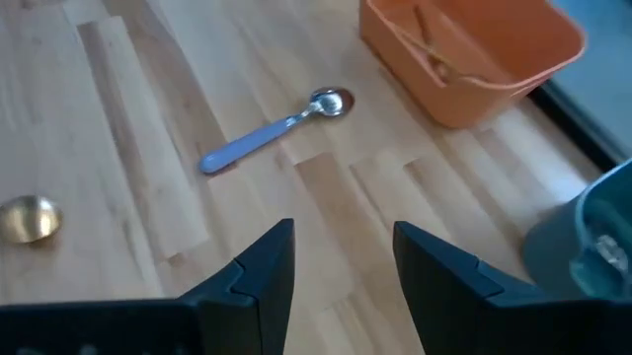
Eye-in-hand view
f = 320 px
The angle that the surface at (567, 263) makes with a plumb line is 12 deg.
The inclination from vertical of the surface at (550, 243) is 11 deg.
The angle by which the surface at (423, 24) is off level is 3 deg.
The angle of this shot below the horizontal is 63 deg.
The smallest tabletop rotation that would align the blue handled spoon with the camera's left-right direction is 40 deg.
